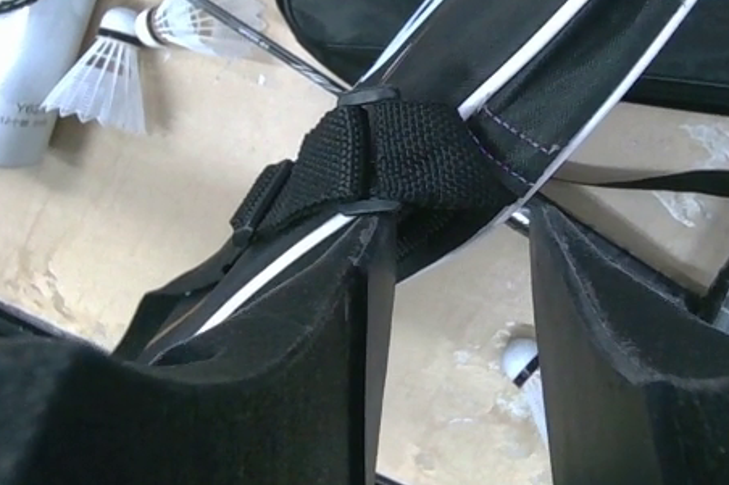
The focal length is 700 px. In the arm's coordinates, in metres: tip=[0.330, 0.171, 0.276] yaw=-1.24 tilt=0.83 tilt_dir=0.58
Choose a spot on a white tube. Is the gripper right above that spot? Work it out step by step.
White tube: at (16, 45)
Spot straight below the gripper: (463, 215)
Offset right in the picture: about -0.340 m
Offset up in the picture: about 0.047 m
Picture right, in the arm's axes = (cos(yaw), sin(yaw)) = (cos(-1.24), sin(-1.24)) = (0.325, -0.946)
Picture up, in the arm's axes = (-sin(yaw), cos(yaw)) = (0.946, 0.325)
Move = offset right * picture right + offset up * picture up = -0.340 * (0.325, -0.946) + 0.047 * (0.946, 0.325) = (-0.066, 0.337) m
Goal = tip + move = (0.330, 0.171) + (-0.066, 0.337) = (0.264, 0.508) m
Length of the move = sqrt((-0.066)^2 + 0.337^2) = 0.343 m
Lined up (within 0.02 m)? 0.343 >= 0.02, so no
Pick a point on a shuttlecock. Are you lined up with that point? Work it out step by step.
Shuttlecock: at (97, 94)
Spot straight below the gripper: (463, 215)
Offset right in the picture: about -0.293 m
Offset up in the picture: about 0.017 m
Picture right, in the arm's axes = (cos(yaw), sin(yaw)) = (cos(-1.24), sin(-1.24)) = (0.325, -0.946)
Picture up, in the arm's axes = (-sin(yaw), cos(yaw)) = (0.946, 0.325)
Move = offset right * picture right + offset up * picture up = -0.293 * (0.325, -0.946) + 0.017 * (0.946, 0.325) = (-0.079, 0.283) m
Goal = tip + move = (0.330, 0.171) + (-0.079, 0.283) = (0.251, 0.454) m
Length of the move = sqrt((-0.079)^2 + 0.283^2) = 0.294 m
Lined up (within 0.02 m)? 0.294 >= 0.02, so no
